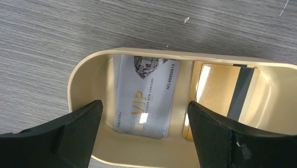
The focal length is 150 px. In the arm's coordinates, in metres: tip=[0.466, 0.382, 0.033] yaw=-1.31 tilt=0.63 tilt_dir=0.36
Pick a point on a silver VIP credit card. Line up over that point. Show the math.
Silver VIP credit card: pixel (147, 87)
Spot straight below the gripper: (143, 102)
Offset right in the image ≈ 0.003 m
Offset up in the image ≈ 0.017 m
Image right, in the arm's axes = (cos(yaw), sin(yaw)) = (cos(-1.31), sin(-1.31)) = (0.258, -0.966)
Image up, in the arm's axes = (-sin(yaw), cos(yaw)) = (0.966, 0.258)
Move = offset right × image right + offset up × image up = 0.003 × (0.258, -0.966) + 0.017 × (0.966, 0.258) = (0.017, 0.001) m
Goal = tip + move = (0.466, 0.382) + (0.017, 0.001) = (0.483, 0.383) m
Length of the move = √(0.017² + 0.001²) = 0.017 m
Lined up already (within 0.02 m)? 0.017 < 0.02, so yes
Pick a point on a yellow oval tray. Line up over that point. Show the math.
Yellow oval tray: pixel (84, 70)
Spot straight below the gripper: (143, 102)
Offset right in the image ≈ -0.046 m
Offset up in the image ≈ 0.036 m
Image right, in the arm's axes = (cos(yaw), sin(yaw)) = (cos(-1.31), sin(-1.31)) = (0.258, -0.966)
Image up, in the arm's axes = (-sin(yaw), cos(yaw)) = (0.966, 0.258)
Move = offset right × image right + offset up × image up = -0.046 × (0.258, -0.966) + 0.036 × (0.966, 0.258) = (0.023, 0.054) m
Goal = tip + move = (0.466, 0.382) + (0.023, 0.054) = (0.489, 0.436) m
Length of the move = √(0.023² + 0.054²) = 0.059 m
Lined up already (within 0.02 m)? 0.059 ≥ 0.02, so no
